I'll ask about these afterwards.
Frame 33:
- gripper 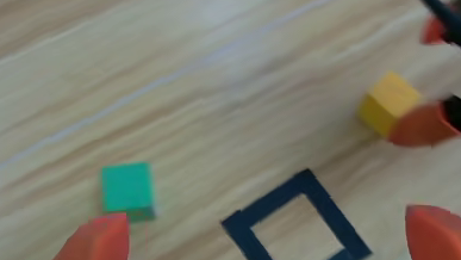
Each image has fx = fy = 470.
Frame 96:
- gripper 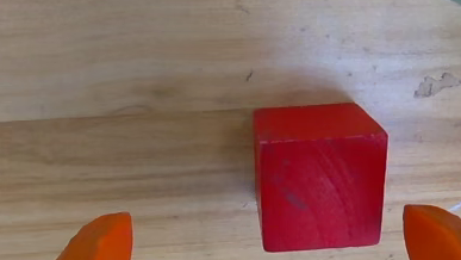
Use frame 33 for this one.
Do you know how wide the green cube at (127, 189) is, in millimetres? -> 42
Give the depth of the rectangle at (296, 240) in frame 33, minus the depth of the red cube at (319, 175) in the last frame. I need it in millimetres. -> 282
